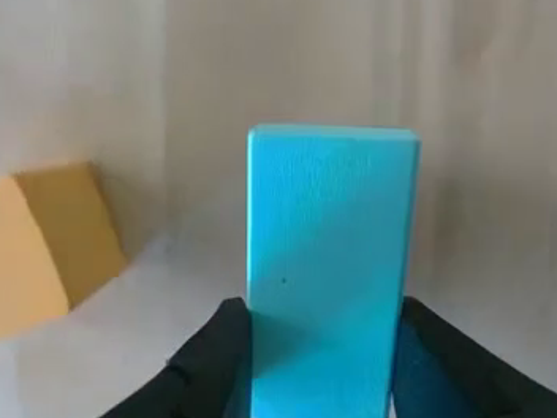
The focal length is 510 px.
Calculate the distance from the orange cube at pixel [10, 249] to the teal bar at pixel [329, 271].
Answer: 64 millimetres.
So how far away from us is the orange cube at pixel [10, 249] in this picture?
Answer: 101 millimetres.
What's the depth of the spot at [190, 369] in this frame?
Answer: 72 millimetres.
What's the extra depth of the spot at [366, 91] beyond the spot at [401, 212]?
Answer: 30 millimetres.
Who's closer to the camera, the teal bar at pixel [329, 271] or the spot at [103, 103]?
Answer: The teal bar at pixel [329, 271].
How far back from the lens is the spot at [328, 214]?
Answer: 89 millimetres.
